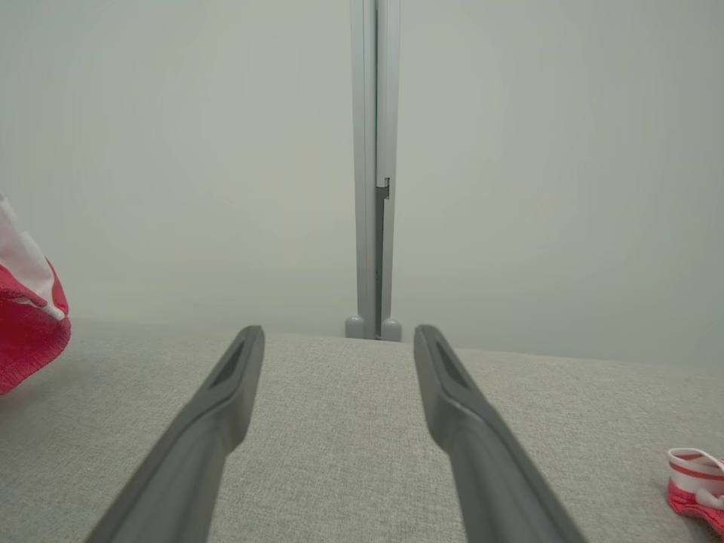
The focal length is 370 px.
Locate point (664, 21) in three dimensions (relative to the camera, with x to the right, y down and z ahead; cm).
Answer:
(39.0, -32.3, 51.7)

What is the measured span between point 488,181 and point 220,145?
0.466 meters

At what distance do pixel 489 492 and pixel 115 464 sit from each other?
0.258m

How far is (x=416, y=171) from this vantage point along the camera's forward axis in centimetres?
63.5

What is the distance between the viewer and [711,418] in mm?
285

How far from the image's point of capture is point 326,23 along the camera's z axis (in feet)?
1.925

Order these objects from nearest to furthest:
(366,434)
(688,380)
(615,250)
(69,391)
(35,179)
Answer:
(366,434) → (69,391) → (688,380) → (615,250) → (35,179)

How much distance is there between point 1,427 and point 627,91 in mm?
797

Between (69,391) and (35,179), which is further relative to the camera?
(35,179)

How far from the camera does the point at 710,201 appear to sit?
573mm

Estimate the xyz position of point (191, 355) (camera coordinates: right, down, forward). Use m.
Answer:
(-0.176, 0.087, 0.366)

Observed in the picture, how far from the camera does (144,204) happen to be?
74.3cm

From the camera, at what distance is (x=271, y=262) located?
73.9cm

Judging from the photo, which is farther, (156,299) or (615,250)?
(156,299)

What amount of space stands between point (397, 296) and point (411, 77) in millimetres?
361

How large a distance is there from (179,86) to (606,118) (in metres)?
0.679

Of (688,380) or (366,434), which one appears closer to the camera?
(366,434)

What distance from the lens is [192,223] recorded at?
2.422 feet

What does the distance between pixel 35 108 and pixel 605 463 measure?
1.046 meters

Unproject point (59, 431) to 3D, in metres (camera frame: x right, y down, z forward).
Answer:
(-0.226, 0.119, 0.248)

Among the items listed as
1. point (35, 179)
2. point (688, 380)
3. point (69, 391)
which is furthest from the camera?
point (35, 179)

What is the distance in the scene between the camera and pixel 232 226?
72.6cm

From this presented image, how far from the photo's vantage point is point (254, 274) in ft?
2.471
